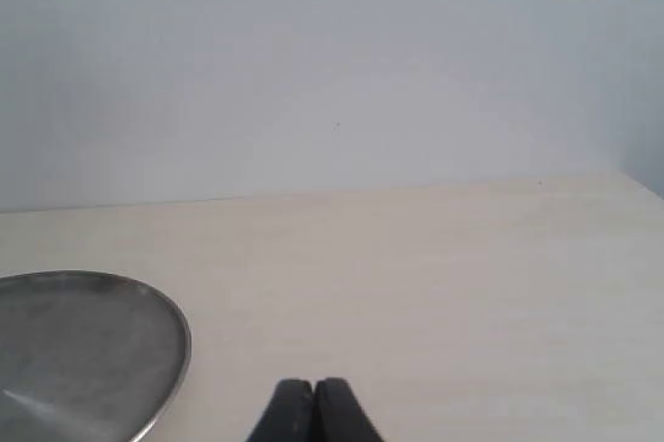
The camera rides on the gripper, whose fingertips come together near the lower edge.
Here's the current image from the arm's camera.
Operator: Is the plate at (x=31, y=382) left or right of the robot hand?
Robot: left
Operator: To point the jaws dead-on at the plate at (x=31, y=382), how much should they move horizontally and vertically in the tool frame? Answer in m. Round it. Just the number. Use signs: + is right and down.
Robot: (-0.21, 0.18)
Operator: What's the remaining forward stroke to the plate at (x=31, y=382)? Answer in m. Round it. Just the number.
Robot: 0.30
